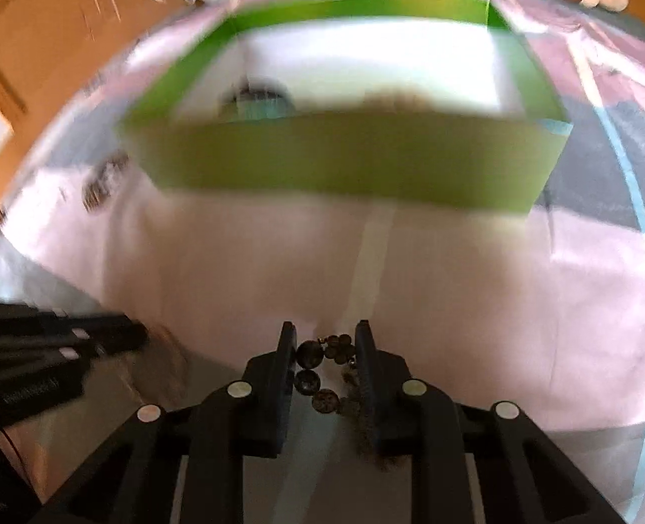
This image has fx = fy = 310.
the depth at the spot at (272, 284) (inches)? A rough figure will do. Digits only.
7

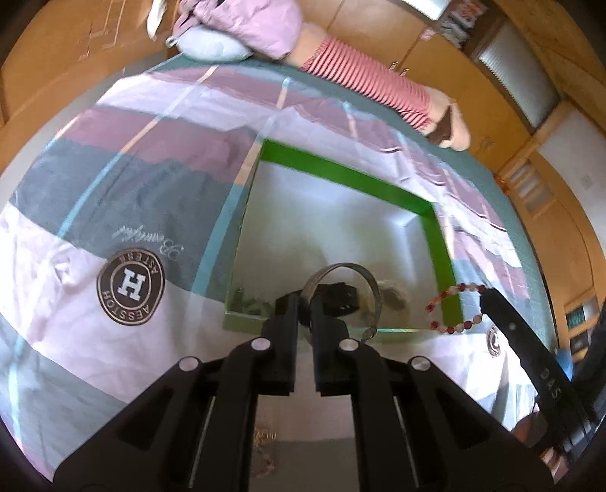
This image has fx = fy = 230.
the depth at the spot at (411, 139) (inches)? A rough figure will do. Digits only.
27

